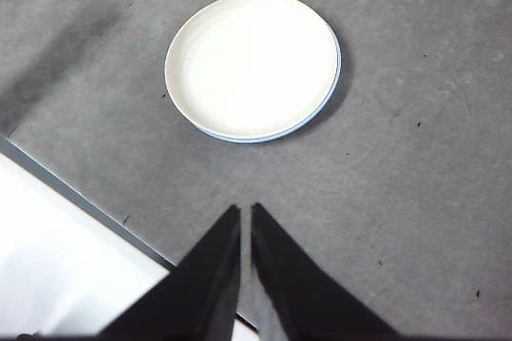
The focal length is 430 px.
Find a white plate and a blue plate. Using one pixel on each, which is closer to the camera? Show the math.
White plate: pixel (254, 63), depth: about 51.9 cm
Blue plate: pixel (332, 82), depth: about 46.7 cm
Compare the depths: 46.7 < 51.9
Closer: blue plate
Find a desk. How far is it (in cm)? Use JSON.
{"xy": [427, 175], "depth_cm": 41.9}
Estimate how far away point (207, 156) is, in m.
0.485
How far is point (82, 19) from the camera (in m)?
0.632
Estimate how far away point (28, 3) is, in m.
0.676
